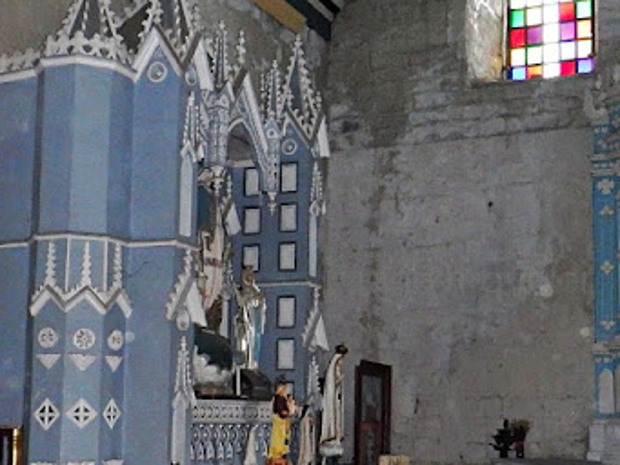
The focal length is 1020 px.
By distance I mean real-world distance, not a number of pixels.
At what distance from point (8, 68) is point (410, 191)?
568 cm

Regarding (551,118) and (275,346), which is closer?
(275,346)

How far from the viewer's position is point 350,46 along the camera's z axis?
12471mm

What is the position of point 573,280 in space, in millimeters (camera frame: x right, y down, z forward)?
(2805, 510, 10756)

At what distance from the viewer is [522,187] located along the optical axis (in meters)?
11.2

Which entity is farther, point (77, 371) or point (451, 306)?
point (451, 306)

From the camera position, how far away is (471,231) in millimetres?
11372

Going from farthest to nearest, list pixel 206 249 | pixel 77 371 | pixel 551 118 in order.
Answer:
1. pixel 551 118
2. pixel 206 249
3. pixel 77 371

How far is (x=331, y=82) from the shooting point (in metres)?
12.5

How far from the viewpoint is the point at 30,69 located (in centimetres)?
703

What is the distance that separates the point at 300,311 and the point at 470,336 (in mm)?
3039

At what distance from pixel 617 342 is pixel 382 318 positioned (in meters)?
2.82

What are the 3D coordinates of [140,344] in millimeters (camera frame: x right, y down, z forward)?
(-1086, 722, 6628)

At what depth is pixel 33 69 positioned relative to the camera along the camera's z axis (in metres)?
7.01

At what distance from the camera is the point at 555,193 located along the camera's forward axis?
11022 millimetres

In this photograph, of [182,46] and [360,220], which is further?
[360,220]

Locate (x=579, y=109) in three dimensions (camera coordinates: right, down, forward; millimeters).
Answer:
(2918, -1329, 11067)

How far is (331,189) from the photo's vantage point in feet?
40.4

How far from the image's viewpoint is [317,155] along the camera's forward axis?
9.03 meters

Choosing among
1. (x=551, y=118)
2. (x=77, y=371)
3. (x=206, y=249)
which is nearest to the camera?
(x=77, y=371)

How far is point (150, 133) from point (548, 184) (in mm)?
5565

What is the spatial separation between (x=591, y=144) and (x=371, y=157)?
258cm

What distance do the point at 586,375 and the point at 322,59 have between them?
4901 mm
